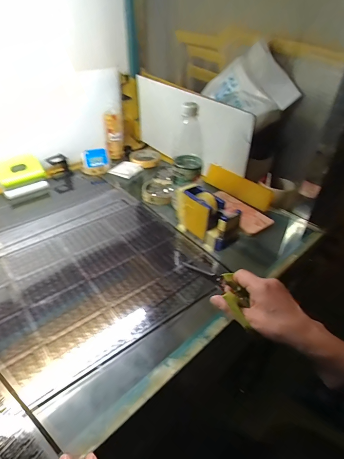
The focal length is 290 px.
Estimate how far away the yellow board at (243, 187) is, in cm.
71.5
